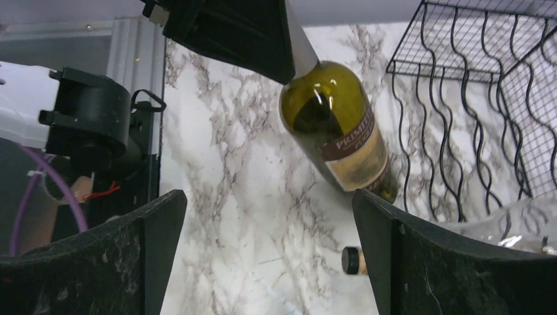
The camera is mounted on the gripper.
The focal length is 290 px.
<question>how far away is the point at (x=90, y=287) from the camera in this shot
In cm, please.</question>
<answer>7.3 centimetres</answer>
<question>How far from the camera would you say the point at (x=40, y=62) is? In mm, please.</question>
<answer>458 millimetres</answer>
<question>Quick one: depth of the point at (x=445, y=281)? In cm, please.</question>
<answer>6.9 centimetres</answer>
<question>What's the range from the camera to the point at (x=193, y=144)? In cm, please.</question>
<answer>41.0 centimetres</answer>
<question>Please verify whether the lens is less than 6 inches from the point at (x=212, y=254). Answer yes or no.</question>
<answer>No</answer>
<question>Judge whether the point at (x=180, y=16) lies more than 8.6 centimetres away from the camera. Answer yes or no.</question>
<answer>Yes</answer>
